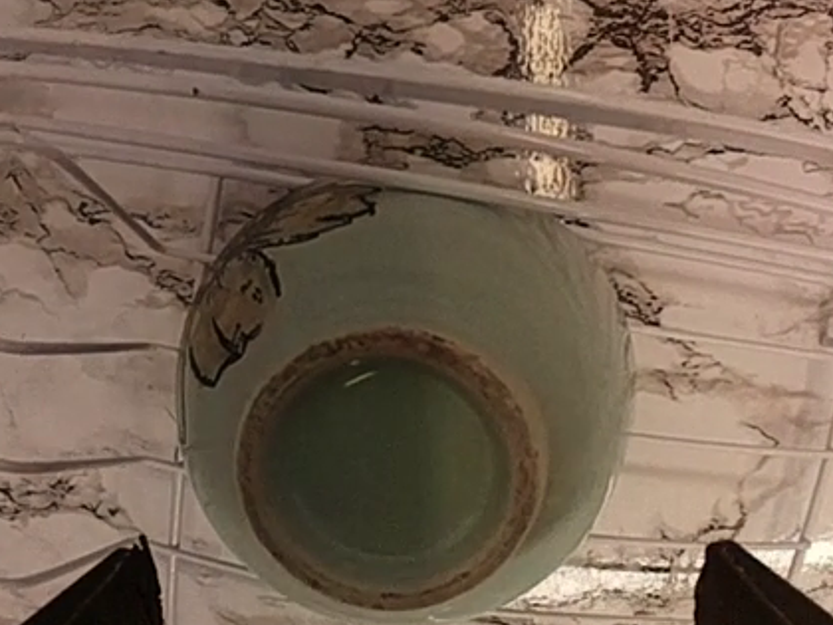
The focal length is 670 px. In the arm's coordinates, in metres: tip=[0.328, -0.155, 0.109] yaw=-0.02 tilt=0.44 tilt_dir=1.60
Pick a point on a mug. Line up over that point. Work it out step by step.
Mug: pixel (403, 383)
Spot straight below the gripper: (428, 543)
Gap right in the picture: about -0.004 m
Gap up in the picture: about 0.031 m
Picture right, in the arm's axes = (cos(yaw), sin(yaw)) = (cos(-0.02), sin(-0.02)) = (1.000, -0.020)
Picture up, in the arm's axes = (-sin(yaw), cos(yaw)) = (0.020, 1.000)
Move = gap right * picture right + gap up * picture up = -0.004 * (1.000, -0.020) + 0.031 * (0.020, 1.000) = (-0.003, 0.031) m
New position = tip + move = (0.328, -0.155) + (-0.003, 0.031) = (0.325, -0.124) m
Distance to move = sqrt((-0.003)^2 + 0.031^2) = 0.031 m
Already lined up (within 0.02 m)? 0.031 >= 0.02, so no
